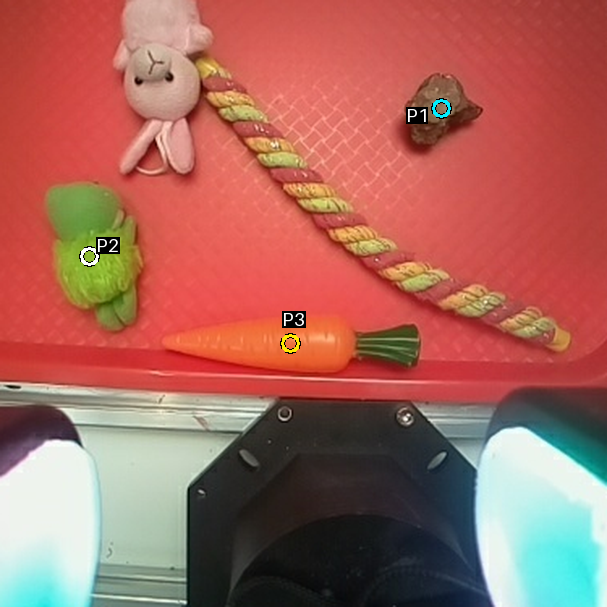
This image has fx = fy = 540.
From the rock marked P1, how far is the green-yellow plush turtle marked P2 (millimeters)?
192 mm
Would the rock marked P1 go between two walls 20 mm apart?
No
